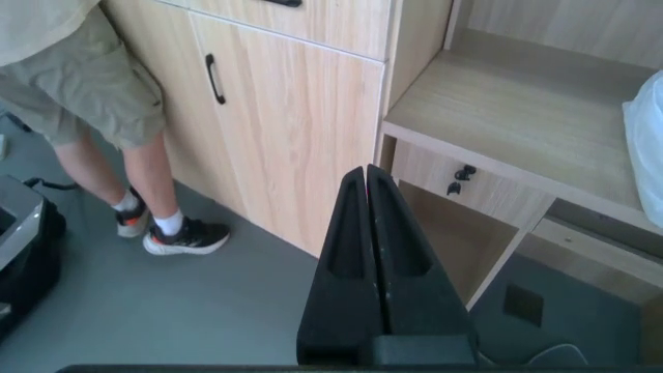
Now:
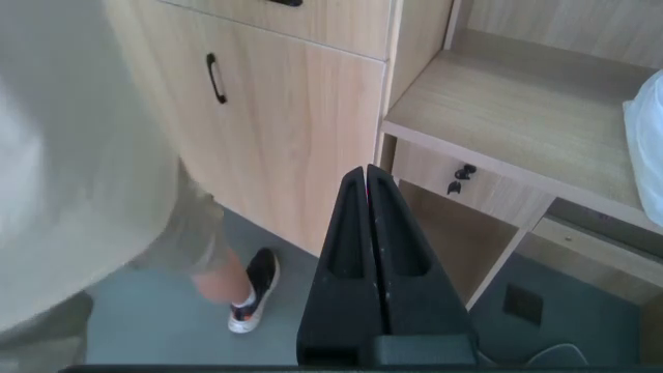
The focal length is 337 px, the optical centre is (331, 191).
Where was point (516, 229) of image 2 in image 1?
[516, 230]
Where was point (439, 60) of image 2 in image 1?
[439, 60]
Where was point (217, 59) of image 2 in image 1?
[215, 60]
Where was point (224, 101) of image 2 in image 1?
[223, 101]
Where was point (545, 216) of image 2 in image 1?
[545, 216]
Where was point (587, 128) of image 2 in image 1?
[587, 129]
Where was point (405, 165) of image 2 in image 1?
[405, 165]
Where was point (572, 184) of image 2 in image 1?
[572, 185]
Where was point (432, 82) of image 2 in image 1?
[432, 83]
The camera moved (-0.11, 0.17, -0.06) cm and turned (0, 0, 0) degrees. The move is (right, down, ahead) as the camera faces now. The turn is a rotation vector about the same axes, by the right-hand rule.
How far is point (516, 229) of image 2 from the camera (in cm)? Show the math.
In image 1: (516, 230)
Lens distortion: small
Corrected for the turn = (516, 230) rotated by (0, 0, 0) degrees = (516, 230)
Disparity in y = 230 − 229 = 1 px, too small to triangulate
Depth ≈ 63.0 cm
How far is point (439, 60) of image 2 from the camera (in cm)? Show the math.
In image 1: (439, 60)
Lens distortion: small
Corrected for the turn = (439, 60) rotated by (0, 0, 0) degrees = (439, 60)
Disparity in x = 439 − 439 = 0 px, too small to triangulate
Depth ≈ 68.7 cm
